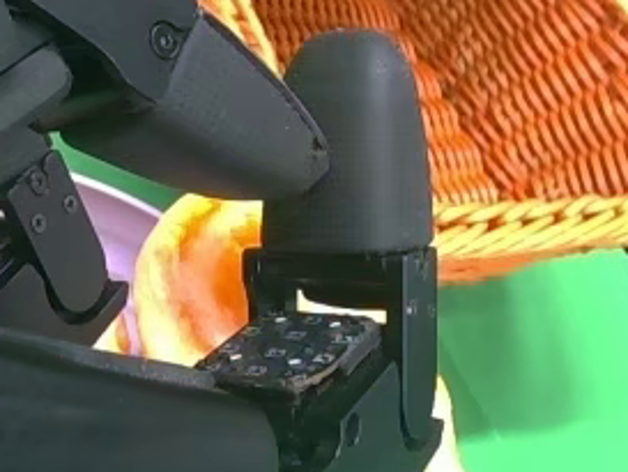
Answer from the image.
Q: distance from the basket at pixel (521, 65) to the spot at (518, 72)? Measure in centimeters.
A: 0.3 centimeters
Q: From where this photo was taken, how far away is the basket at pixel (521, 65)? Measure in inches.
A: 15.9 inches
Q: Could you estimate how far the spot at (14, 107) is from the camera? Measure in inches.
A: 3.4 inches
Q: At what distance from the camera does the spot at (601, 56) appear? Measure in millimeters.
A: 374 millimeters
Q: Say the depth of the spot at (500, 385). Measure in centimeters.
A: 35.2 centimeters
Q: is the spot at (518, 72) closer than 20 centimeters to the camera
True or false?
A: false
